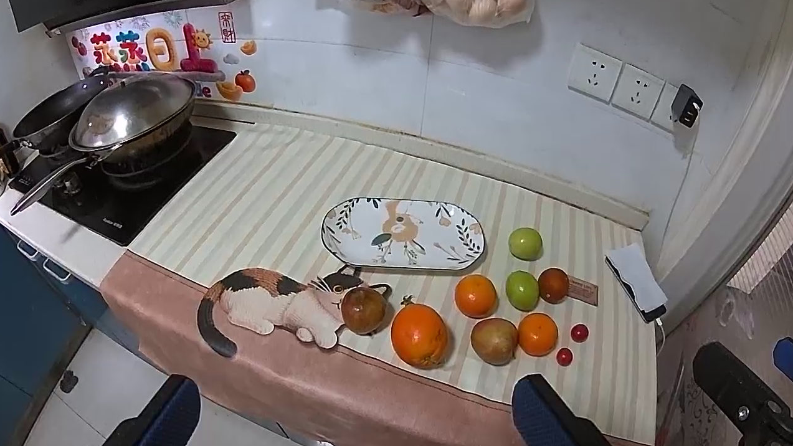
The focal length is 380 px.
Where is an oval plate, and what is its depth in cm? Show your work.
Pixel: (370, 232)
Edge pixels: (321, 229), (484, 238)
Size in pixels = √((484 - 321)² + (238 - 229)²) = 163 px
Real size ≈ 28.1 cm
Depth = focal length × real size / size in pixels = 380 × 28.1 / 163 = 65.5 cm
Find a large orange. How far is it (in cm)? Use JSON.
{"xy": [536, 330], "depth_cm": 50.1}
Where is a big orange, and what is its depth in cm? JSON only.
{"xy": [474, 293], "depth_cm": 54.1}
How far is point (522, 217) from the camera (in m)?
0.700
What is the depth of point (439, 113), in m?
0.725
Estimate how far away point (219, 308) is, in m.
0.574
